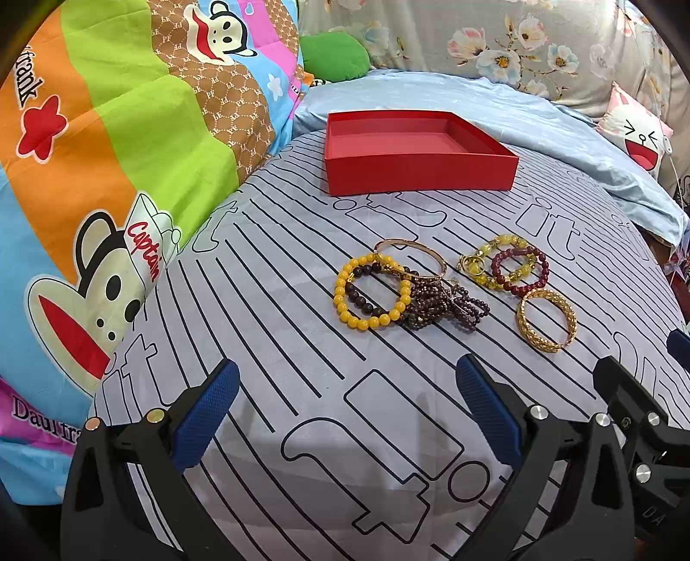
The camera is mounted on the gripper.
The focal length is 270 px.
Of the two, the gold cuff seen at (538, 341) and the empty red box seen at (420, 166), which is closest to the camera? Between the gold cuff seen at (538, 341) and the empty red box seen at (420, 166), the one that comes first in depth is the gold cuff.
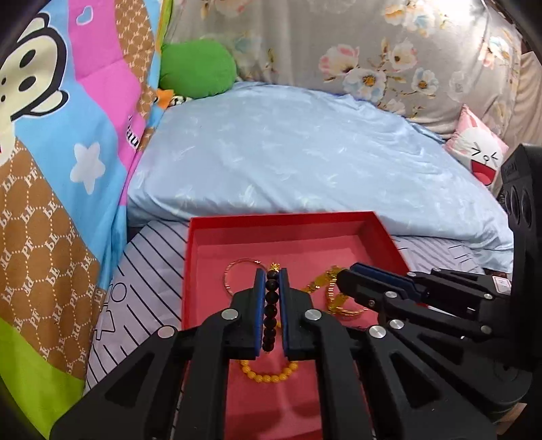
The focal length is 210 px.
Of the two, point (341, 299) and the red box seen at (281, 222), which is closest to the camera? Between point (341, 299) and the red box seen at (281, 222), the one that comes first in depth is point (341, 299).
